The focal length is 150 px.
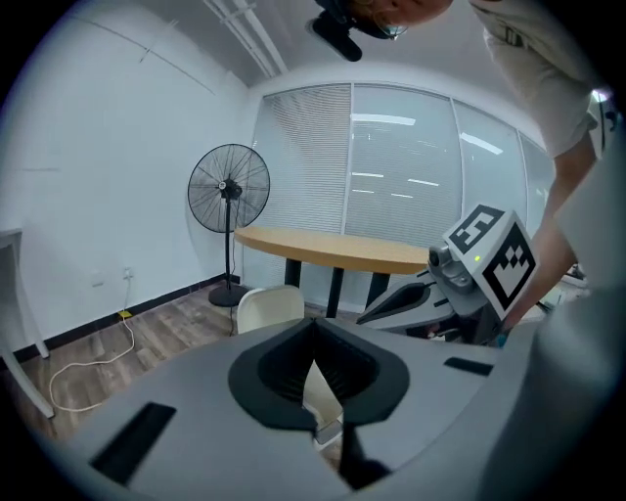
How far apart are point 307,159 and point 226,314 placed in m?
1.674

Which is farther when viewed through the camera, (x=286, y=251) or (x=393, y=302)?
(x=286, y=251)

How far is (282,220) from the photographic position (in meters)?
1.519

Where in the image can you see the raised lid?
[268, 305]

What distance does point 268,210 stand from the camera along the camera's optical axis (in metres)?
1.548

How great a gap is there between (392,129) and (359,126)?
333 millimetres

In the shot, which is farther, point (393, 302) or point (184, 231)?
point (184, 231)

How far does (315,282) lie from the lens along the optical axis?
1.514 m

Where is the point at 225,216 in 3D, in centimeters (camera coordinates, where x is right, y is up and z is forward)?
(-84.3, 31.2, 128.6)

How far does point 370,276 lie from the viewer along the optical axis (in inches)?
53.63

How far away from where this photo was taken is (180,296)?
3.939 feet

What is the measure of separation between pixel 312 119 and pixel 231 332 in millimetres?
2143

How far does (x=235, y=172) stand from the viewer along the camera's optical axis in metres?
1.211

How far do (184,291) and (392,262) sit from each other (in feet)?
6.078

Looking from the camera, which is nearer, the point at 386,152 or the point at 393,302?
the point at 393,302

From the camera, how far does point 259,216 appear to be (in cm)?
158.3

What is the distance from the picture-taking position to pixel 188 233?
4.102 ft

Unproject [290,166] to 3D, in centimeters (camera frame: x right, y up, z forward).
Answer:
(-24.2, 86.5, 142.6)
